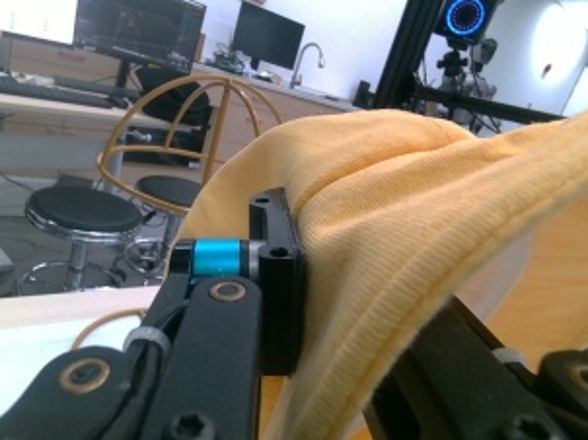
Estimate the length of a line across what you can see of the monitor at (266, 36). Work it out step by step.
True size: about 42.7 cm
Opposite edges: (258, 66), (274, 12)
Size in the image = sqrt((274 - 258)^2 + (66 - 12)^2) = 56 px
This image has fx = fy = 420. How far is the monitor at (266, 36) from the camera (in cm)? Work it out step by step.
Distance = focal length * true size / size in the image = 420 * 42.7 / 56 = 320.2 cm
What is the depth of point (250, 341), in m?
0.062
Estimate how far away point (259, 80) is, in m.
3.146
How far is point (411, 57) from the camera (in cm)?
132.5
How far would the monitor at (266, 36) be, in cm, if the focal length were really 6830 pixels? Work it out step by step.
Distance = focal length * true size / size in the image = 6830 * 42.7 / 56 = 5207.9 cm
